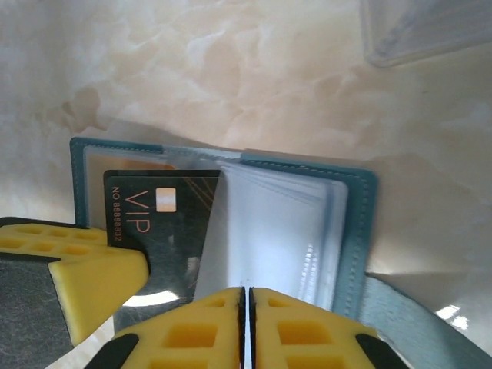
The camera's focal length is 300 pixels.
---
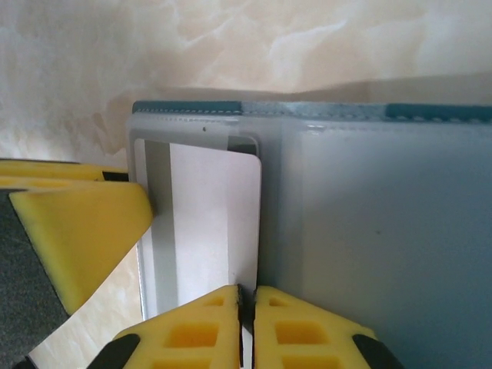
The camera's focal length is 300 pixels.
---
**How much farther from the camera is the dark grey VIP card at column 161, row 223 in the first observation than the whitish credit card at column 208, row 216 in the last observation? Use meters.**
0.040

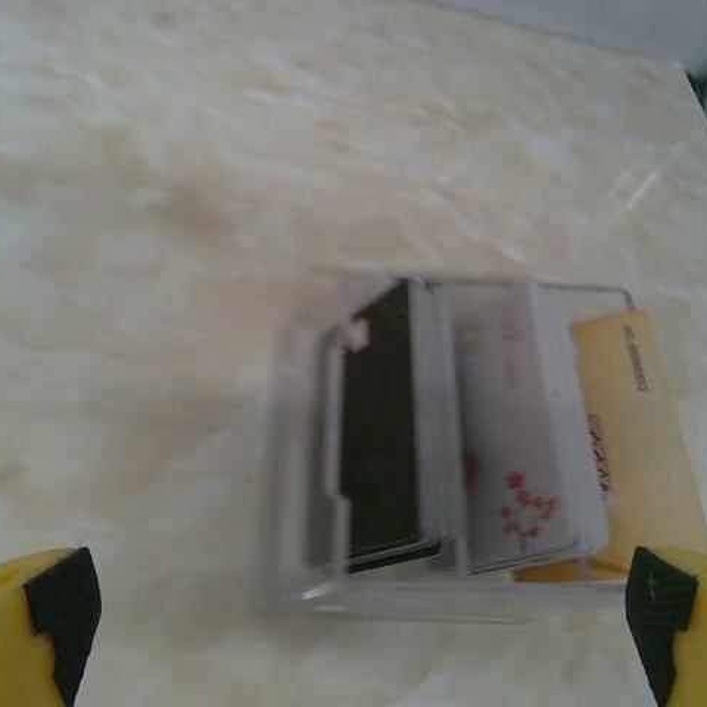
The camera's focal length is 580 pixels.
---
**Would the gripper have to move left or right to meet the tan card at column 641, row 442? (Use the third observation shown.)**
right

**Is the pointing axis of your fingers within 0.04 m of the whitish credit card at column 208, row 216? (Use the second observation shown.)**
yes

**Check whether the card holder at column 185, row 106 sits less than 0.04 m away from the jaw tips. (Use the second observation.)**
no

